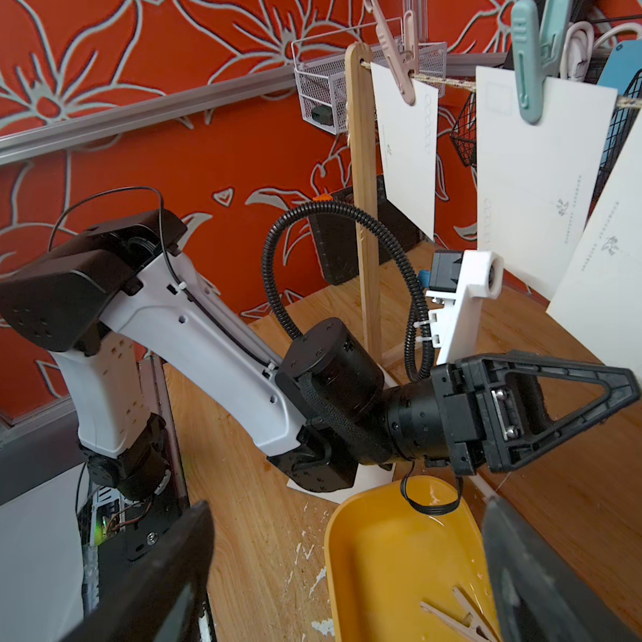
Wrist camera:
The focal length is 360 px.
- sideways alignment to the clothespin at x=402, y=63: 0.039 metres right
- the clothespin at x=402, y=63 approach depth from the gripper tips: 0.283 metres
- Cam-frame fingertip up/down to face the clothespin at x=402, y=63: Up
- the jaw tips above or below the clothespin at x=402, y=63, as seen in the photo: Below
